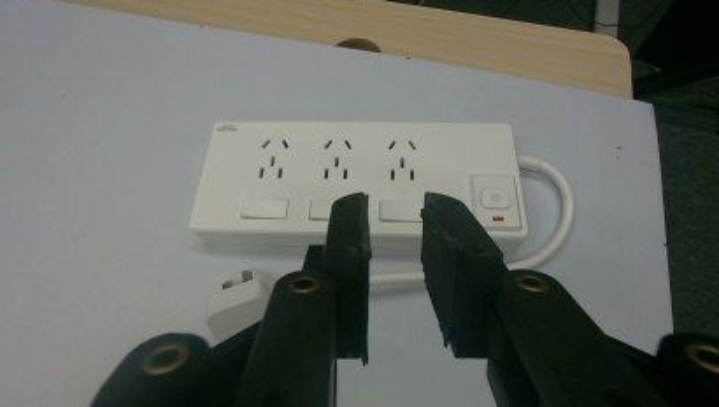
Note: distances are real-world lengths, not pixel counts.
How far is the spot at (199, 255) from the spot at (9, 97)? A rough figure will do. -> 245 millimetres
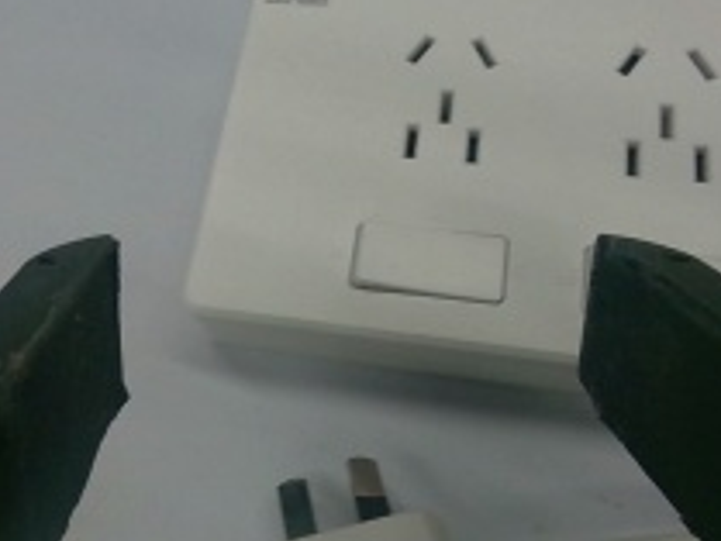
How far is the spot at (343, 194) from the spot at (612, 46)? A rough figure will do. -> 66 millimetres
